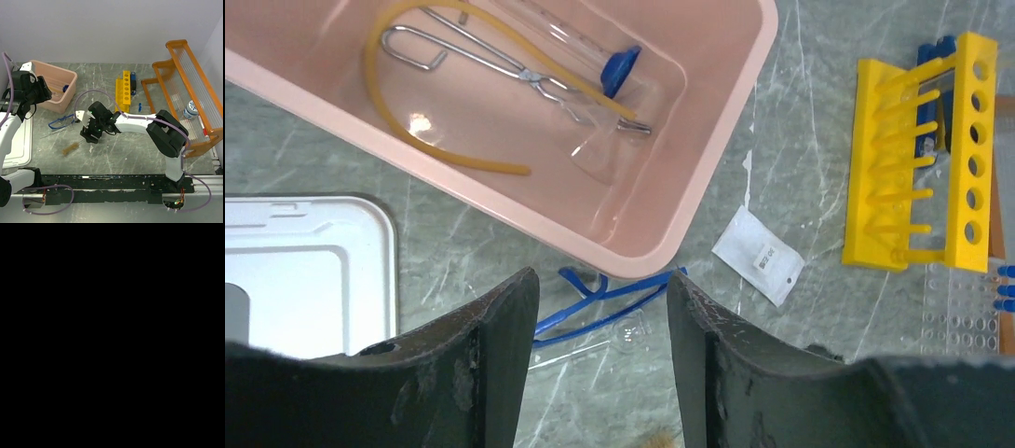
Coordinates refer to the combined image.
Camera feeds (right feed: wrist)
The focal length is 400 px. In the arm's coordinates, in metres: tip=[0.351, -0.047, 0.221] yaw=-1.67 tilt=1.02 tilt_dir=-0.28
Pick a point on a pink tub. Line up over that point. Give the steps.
Pink tub: pixel (711, 168)
Going straight down, the gripper lands at: (545, 269)
Offset right in the image: about 0.081 m
Offset up in the image: about 0.061 m
Image right, in the arm's axes = (cos(yaw), sin(yaw)) = (cos(-1.67), sin(-1.67)) = (-0.099, -0.995)
Image up, in the arm's axes = (-sin(yaw), cos(yaw)) = (0.995, -0.099)
Move = offset right * image right + offset up * image up = 0.081 * (-0.099, -0.995) + 0.061 * (0.995, -0.099) = (0.053, -0.087) m
Target = tip + move = (0.351, -0.047) + (0.053, -0.087) = (0.404, -0.134) m
Length of the move = sqrt(0.053^2 + (-0.087)^2) = 0.102 m
Lined up before moving (within 0.02 m)? 0.102 >= 0.02, so no
